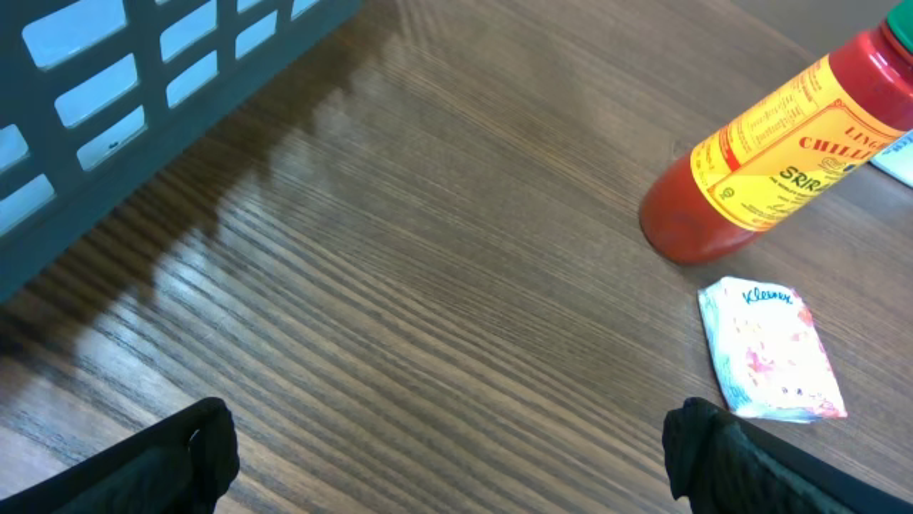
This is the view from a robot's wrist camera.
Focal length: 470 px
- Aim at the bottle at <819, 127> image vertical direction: up
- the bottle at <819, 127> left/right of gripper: right
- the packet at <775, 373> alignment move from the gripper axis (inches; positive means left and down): -6.4, 3.3
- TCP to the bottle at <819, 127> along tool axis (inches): 5.2
